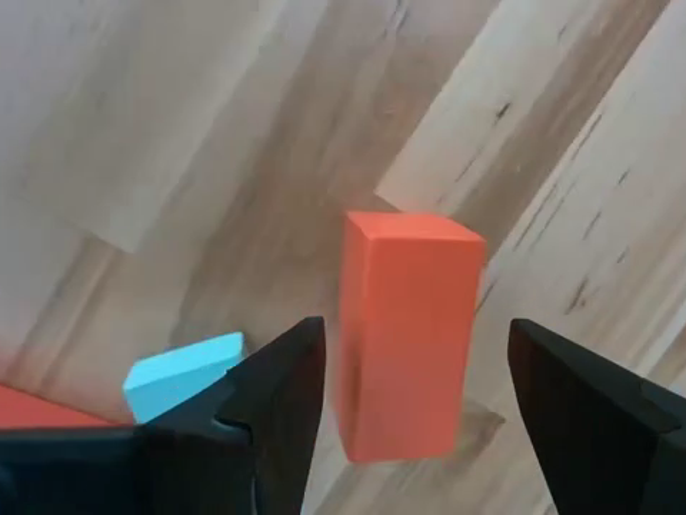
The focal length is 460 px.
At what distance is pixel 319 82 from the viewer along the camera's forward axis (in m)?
0.120

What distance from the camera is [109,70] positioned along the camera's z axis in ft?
0.368

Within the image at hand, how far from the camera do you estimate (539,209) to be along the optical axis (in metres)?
0.141

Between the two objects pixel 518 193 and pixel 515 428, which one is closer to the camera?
pixel 518 193

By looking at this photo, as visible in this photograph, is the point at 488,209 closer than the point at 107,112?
No

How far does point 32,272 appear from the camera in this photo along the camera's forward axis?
0.121m

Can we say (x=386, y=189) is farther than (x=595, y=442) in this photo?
Yes

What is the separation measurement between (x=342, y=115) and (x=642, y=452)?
0.100 m

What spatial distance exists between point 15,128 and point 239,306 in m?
0.066

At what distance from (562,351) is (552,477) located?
24 millimetres

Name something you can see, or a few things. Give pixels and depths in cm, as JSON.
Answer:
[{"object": "red-orange block", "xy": [406, 336], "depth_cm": 10.1}]

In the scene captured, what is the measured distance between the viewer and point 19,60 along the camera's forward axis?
0.357 ft

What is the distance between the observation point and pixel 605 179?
14.3 cm

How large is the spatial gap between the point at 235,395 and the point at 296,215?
0.066 metres

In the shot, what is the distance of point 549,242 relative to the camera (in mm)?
145

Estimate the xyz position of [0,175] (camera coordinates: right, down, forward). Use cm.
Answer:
(-7.9, -1.9, 11.4)

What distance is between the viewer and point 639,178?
0.475 ft

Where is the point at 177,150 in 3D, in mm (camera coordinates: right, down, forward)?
(-41, -26, 119)
